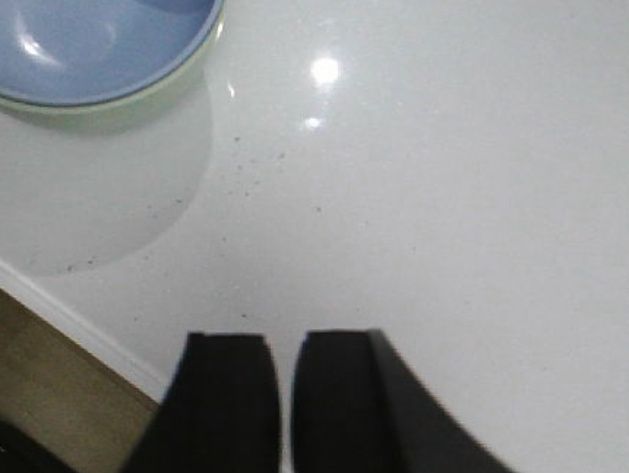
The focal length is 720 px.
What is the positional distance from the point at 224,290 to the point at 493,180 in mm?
141

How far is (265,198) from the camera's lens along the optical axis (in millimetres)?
339

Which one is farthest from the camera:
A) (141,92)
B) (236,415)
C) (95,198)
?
(95,198)

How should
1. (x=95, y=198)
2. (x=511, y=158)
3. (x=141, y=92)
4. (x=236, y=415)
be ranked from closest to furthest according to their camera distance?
(x=236, y=415) < (x=141, y=92) < (x=95, y=198) < (x=511, y=158)

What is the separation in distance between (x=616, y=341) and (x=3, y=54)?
30.4 cm

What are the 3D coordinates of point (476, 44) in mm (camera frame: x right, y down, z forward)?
(85, -101, 381)

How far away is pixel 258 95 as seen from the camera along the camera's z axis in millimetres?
357

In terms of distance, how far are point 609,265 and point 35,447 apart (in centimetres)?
89.1

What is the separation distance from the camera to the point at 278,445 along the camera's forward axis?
94 millimetres

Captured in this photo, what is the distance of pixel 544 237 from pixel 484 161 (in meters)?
0.046

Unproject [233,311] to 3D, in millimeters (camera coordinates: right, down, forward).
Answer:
(-36, 33, 320)

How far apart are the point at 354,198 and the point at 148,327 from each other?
11.2cm

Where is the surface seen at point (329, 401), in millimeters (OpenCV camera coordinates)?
(2, 22, 96)

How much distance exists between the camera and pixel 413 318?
0.328 meters

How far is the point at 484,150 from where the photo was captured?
360 millimetres

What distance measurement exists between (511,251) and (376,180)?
0.070 metres

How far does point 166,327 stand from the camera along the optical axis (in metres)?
0.315

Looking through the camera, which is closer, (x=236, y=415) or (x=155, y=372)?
(x=236, y=415)

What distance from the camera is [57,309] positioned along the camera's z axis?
31.3 cm

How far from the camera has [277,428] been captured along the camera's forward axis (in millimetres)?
97

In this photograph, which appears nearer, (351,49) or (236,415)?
(236,415)

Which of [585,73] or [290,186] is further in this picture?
[585,73]

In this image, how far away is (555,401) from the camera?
322 millimetres
